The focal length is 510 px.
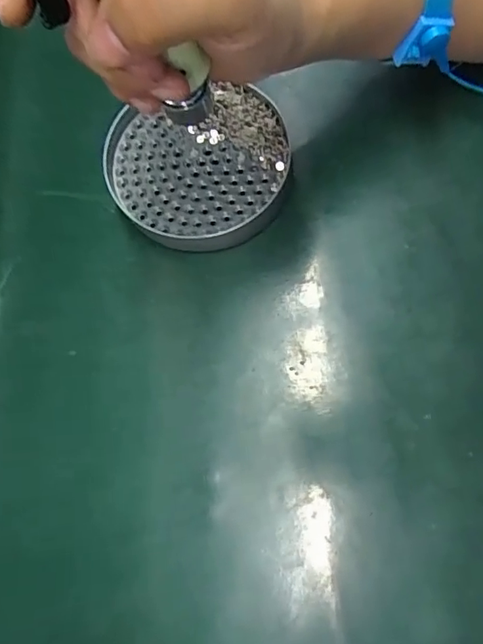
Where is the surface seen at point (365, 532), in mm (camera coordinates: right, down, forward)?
(69, 116, 266)

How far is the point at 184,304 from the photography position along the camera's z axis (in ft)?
1.04

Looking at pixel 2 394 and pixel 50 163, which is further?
pixel 50 163

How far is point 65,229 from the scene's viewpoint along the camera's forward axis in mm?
344

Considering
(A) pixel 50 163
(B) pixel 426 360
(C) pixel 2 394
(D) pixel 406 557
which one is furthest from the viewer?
(A) pixel 50 163

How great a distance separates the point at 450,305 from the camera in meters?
0.29

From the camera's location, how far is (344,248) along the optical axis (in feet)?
1.03

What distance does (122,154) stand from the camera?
0.34 m

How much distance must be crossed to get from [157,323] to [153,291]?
2.1 cm

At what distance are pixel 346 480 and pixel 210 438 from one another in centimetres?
8.1

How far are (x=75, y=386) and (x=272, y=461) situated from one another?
0.402ft

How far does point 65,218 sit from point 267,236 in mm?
129

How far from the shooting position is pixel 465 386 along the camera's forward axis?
276mm

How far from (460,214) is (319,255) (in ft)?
0.31

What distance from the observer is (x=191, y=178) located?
33.1 centimetres

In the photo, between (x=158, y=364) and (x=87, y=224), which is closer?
(x=158, y=364)

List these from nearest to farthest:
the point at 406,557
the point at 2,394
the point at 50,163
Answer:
1. the point at 406,557
2. the point at 2,394
3. the point at 50,163

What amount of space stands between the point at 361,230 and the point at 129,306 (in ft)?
0.50

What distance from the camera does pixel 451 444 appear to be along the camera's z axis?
270mm

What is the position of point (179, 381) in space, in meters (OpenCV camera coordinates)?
(-0.034, 0.035, 0.302)

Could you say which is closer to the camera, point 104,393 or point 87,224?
point 104,393

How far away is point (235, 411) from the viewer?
0.968ft

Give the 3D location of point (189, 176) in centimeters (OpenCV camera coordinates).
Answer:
(-3.0, -9.1, 33.2)
